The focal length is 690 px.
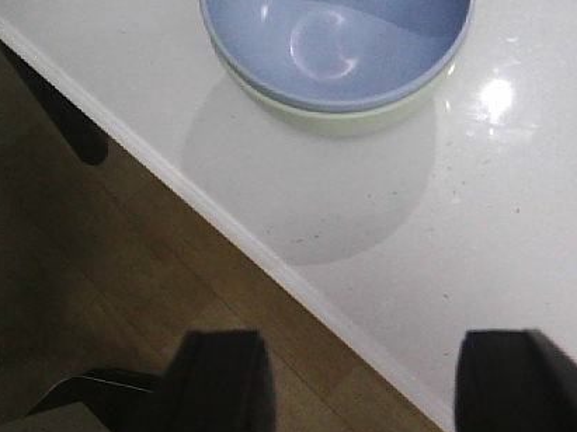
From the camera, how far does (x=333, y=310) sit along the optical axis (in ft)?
1.14

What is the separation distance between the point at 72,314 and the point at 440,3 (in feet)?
3.20

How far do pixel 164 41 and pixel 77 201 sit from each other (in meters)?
0.90

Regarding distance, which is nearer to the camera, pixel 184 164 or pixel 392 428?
pixel 184 164

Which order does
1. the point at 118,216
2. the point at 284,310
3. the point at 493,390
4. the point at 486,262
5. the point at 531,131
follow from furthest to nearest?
1. the point at 118,216
2. the point at 284,310
3. the point at 531,131
4. the point at 486,262
5. the point at 493,390

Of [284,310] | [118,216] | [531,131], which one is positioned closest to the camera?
[531,131]

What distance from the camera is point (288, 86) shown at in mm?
376

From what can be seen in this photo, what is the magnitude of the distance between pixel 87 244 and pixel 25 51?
2.745ft

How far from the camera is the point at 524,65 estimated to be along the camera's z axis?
390 mm

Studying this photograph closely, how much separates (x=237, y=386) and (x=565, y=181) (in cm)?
31.0

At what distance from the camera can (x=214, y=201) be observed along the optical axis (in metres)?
0.38

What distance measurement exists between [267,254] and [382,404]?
0.77 m

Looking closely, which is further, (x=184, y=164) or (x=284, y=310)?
(x=284, y=310)

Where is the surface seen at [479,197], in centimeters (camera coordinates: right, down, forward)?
(10.2, -1.0, 36.1)

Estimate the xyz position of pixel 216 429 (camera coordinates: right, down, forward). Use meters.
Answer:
(-0.009, 0.026, 0.088)

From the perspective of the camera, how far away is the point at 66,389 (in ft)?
3.42

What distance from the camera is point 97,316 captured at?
1182 millimetres

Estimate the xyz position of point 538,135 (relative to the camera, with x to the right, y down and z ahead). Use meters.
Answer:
(0.138, -0.045, 0.372)

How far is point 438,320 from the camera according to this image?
13.34 inches

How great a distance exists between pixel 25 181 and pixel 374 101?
1.10m

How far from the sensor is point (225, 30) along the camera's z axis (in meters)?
0.35

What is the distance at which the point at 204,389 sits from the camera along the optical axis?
0.312 ft
